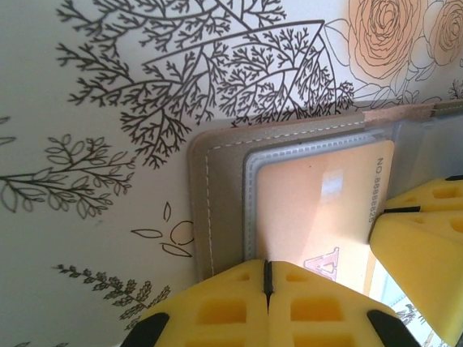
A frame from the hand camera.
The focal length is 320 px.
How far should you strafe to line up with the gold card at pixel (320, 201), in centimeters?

right 1.7 centimeters

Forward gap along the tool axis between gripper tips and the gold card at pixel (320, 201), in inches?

0.5 inches

